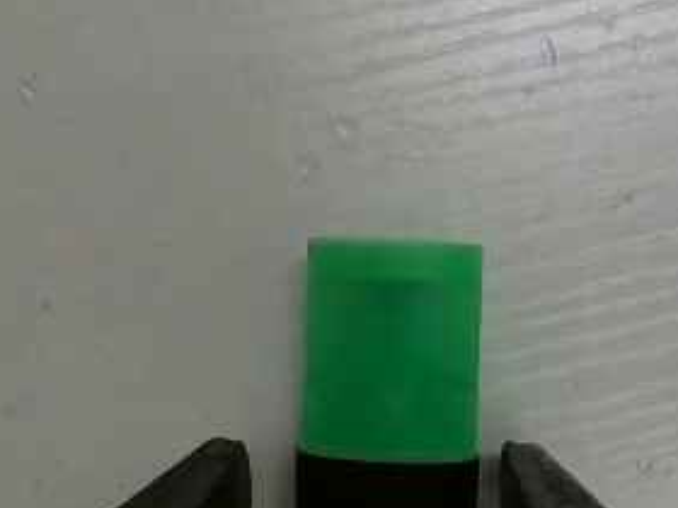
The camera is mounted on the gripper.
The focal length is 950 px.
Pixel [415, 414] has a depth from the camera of 135 millimetres.
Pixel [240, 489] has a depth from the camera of 141 millimetres.
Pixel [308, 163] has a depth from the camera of 155 millimetres.
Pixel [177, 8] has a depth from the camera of 157 millimetres.
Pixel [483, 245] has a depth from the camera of 152 millimetres.
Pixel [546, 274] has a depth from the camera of 152 millimetres.
